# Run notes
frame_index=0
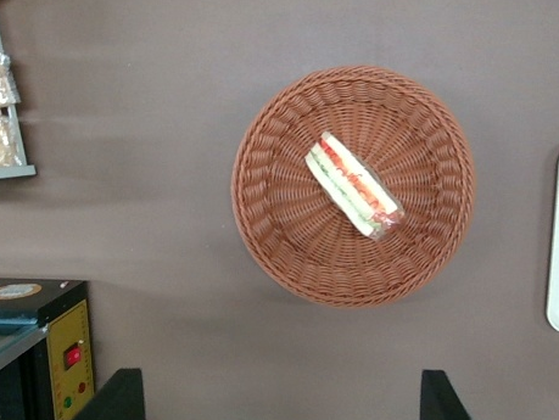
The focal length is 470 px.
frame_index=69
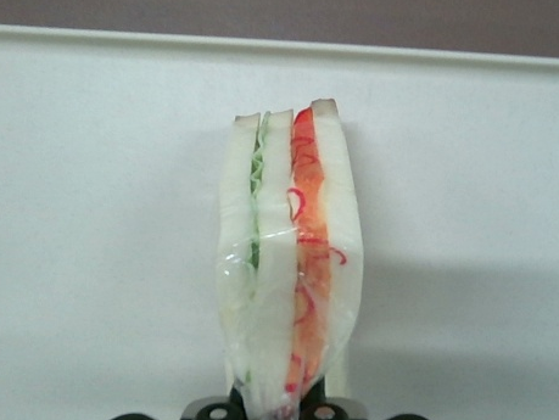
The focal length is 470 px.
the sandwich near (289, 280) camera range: 13.4 centimetres
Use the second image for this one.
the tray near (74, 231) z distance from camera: 25.8 centimetres
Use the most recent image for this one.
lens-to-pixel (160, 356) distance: 25.8 centimetres
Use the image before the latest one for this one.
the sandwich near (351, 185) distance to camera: 52.5 centimetres
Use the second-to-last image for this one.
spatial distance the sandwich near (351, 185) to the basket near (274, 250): 14.5 centimetres
